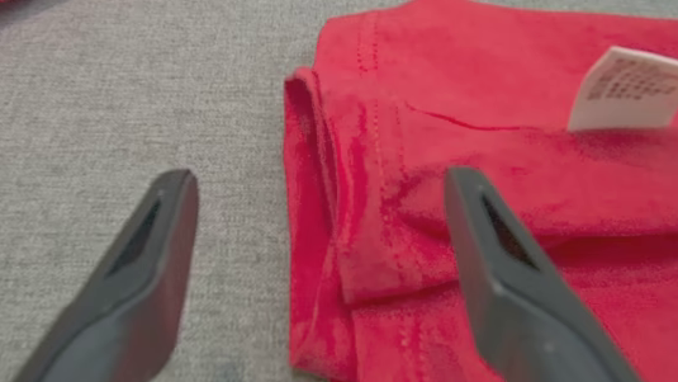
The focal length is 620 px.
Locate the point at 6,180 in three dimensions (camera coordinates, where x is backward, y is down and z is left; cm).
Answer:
(-17.1, -0.3, 9.3)

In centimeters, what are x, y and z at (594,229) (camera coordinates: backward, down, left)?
(-14.7, 0.9, -6.0)

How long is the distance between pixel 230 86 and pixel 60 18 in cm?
7.5

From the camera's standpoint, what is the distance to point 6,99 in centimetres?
19.1

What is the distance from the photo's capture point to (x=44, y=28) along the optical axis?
21.5 cm

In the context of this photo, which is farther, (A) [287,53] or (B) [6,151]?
(A) [287,53]

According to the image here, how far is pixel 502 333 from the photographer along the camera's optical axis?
0.267ft

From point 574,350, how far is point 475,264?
0.065 feet

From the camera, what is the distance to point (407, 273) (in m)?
0.142

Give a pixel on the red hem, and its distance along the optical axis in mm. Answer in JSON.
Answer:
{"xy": [363, 254], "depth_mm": 143}

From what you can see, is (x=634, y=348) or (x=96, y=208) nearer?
(x=634, y=348)

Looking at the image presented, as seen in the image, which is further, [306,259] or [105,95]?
[105,95]

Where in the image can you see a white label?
[641,86]

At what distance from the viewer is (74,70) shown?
0.657 feet

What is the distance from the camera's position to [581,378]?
68 mm

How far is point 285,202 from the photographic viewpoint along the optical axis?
169 mm

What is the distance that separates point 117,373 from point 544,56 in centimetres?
15.9

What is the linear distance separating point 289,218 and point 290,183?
0.011 meters

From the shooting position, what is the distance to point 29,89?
19.4 centimetres
